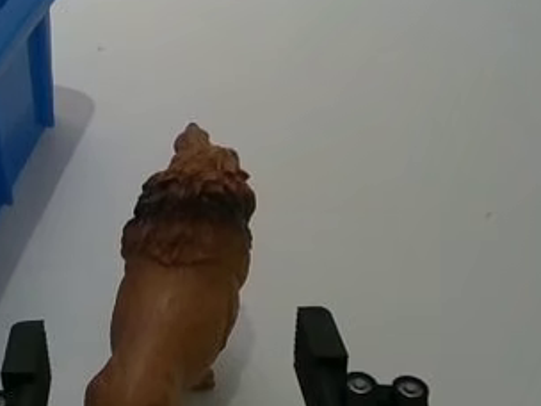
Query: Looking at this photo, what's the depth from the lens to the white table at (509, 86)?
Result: 35.4cm
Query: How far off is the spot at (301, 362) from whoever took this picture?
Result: 17.3cm
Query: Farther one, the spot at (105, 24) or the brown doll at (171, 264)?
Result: The spot at (105, 24)
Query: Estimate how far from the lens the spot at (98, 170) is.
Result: 27.1cm
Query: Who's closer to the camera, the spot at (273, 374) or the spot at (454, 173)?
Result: The spot at (273, 374)
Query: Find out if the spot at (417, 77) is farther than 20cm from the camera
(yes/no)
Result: Yes
